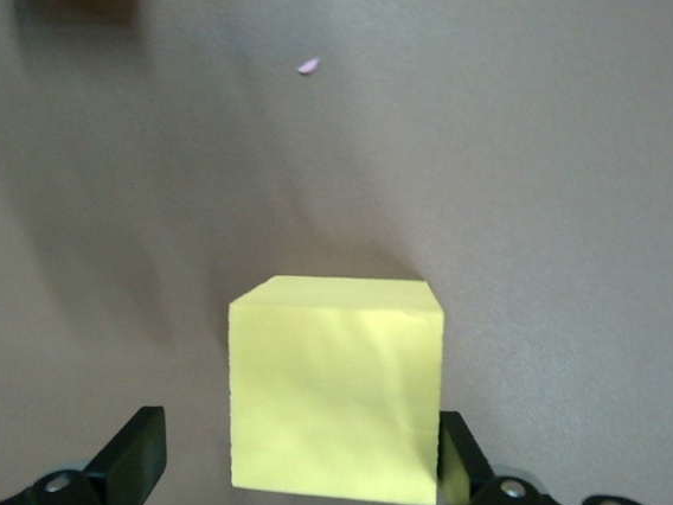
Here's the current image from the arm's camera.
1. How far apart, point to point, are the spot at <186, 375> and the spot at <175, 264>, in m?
about 0.049 meters
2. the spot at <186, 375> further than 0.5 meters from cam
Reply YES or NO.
NO
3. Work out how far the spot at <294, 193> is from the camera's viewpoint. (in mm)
about 190 millimeters
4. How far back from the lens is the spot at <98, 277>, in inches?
about 7.9 inches
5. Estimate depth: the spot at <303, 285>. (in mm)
about 171 millimeters
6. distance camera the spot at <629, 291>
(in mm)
about 181 millimeters
